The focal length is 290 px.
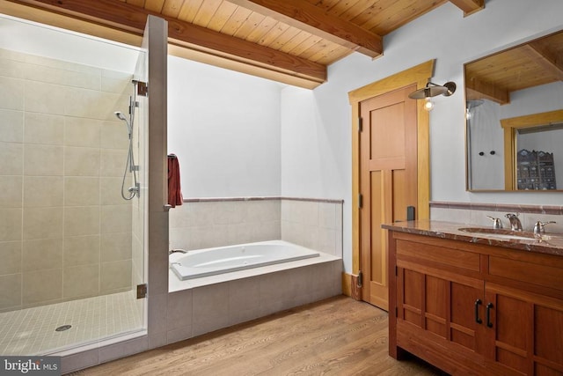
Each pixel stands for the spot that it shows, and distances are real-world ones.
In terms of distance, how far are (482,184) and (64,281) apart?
11.6 ft

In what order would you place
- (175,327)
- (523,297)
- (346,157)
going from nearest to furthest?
(523,297) → (175,327) → (346,157)

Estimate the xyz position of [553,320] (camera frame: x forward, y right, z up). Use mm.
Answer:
(1239, 1181, -572)

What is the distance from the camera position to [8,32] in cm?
237

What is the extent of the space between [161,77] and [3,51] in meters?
1.53

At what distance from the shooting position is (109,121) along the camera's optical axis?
9.14 ft

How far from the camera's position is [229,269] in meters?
2.52

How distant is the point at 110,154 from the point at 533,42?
3.43 meters

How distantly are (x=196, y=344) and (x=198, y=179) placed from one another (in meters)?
1.81

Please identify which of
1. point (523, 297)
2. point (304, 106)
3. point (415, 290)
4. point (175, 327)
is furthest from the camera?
point (304, 106)

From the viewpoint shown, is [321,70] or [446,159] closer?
[446,159]

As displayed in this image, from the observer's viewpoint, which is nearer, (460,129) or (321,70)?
(460,129)

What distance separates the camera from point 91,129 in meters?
2.72

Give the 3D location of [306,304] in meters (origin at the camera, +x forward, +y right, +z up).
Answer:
(2.77, 0.24, -1.12)

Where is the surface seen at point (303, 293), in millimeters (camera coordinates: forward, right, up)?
(2756, 208, -1018)

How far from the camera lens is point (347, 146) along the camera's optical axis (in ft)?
9.87

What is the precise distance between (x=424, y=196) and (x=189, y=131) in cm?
254

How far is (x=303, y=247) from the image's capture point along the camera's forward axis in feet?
11.2

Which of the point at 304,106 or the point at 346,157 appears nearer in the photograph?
the point at 346,157

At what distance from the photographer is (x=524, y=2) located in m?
1.77

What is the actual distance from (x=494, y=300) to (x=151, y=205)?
2110mm

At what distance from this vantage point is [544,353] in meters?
1.26

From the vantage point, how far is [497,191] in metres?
1.88
